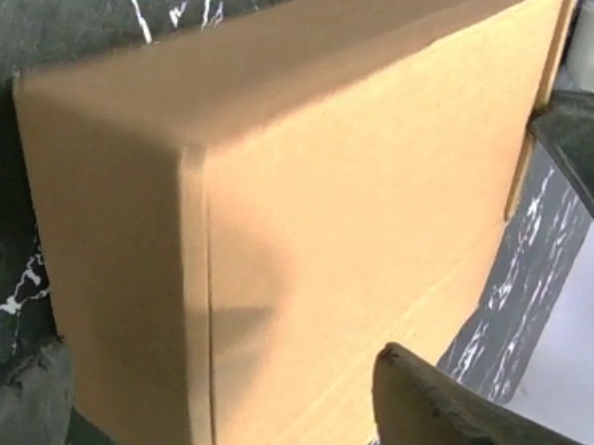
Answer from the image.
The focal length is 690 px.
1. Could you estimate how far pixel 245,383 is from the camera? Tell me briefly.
Around 15.1 centimetres.
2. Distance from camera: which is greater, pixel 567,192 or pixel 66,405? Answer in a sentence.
That's pixel 567,192.
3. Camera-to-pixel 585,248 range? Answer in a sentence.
That's 75.7 centimetres.
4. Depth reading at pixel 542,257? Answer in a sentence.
I'd estimate 60.9 centimetres.
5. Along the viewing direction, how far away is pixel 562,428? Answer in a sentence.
The camera is 76.9 centimetres from pixel 562,428.
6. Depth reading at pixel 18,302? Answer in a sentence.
It's 15.9 centimetres away.
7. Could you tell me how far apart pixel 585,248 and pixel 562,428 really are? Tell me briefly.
Roughly 19.9 centimetres.
